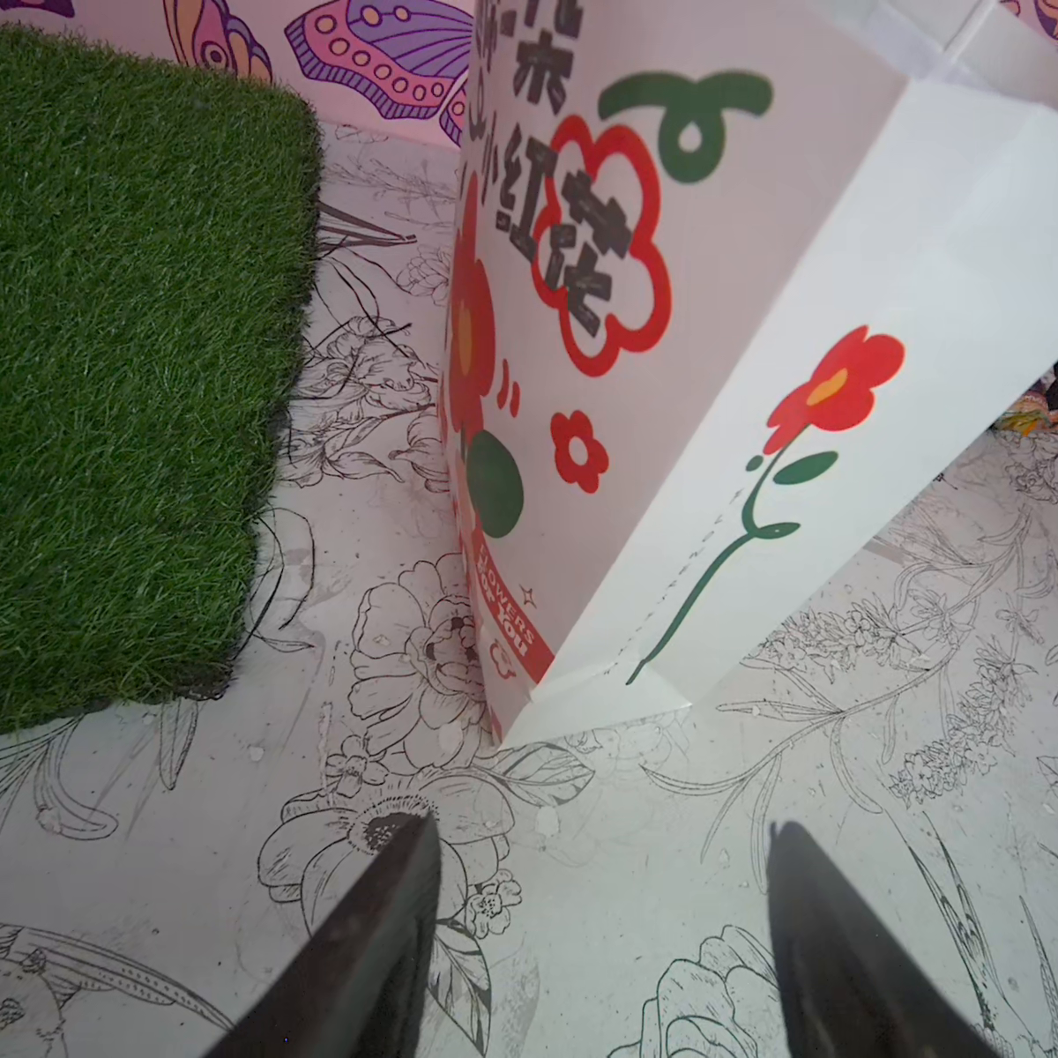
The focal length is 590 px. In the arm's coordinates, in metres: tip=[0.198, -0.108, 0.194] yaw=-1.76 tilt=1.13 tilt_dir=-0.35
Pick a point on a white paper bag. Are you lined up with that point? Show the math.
White paper bag: at (785, 255)
Going straight down, the gripper lands at: (459, 932)
Offset right in the picture ≈ 0.012 m
Offset up in the picture ≈ 0.076 m
Picture right, in the arm's axes = (cos(yaw), sin(yaw)) = (cos(-1.76), sin(-1.76)) = (-0.188, -0.982)
Picture up, in the arm's axes = (-sin(yaw), cos(yaw)) = (0.982, -0.188)
Move = offset right × picture right + offset up × picture up = 0.012 × (-0.188, -0.982) + 0.076 × (0.982, -0.188) = (0.072, -0.026) m
New position = tip + move = (0.198, -0.108) + (0.072, -0.026) = (0.270, -0.134) m
Length of the move = √(0.072² + (-0.026)²) = 0.077 m
Lined up (within 0.02 m)? 0.077 ≥ 0.02, so no
